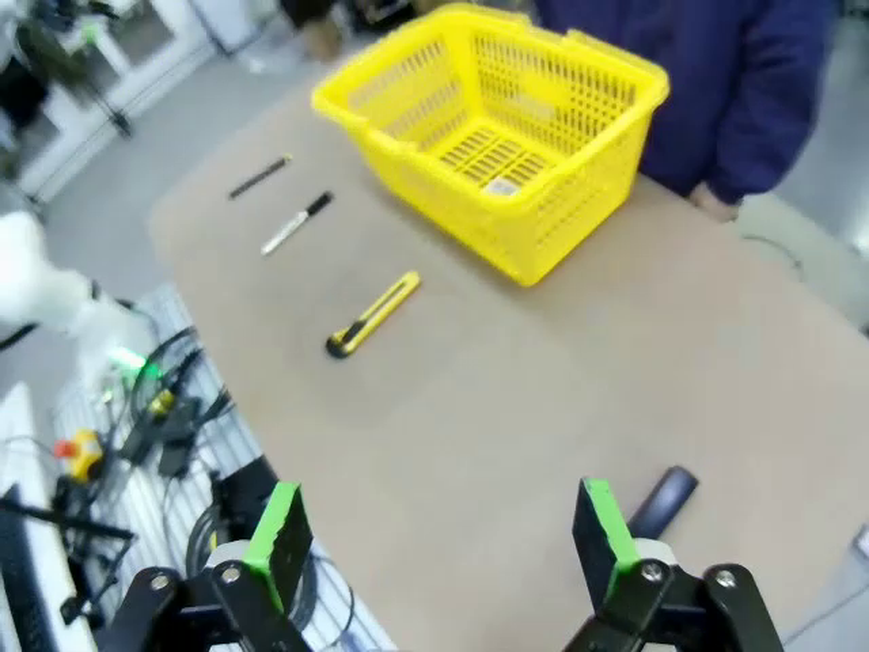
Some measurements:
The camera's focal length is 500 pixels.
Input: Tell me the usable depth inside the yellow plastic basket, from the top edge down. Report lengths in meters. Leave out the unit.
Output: 0.184
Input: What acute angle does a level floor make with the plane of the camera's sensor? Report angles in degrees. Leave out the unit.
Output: 33
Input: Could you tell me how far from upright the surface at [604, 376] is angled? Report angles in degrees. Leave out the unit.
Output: 90
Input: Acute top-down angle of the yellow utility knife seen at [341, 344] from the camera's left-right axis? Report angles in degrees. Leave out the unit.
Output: 39
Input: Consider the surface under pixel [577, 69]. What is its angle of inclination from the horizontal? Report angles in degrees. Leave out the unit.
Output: 84
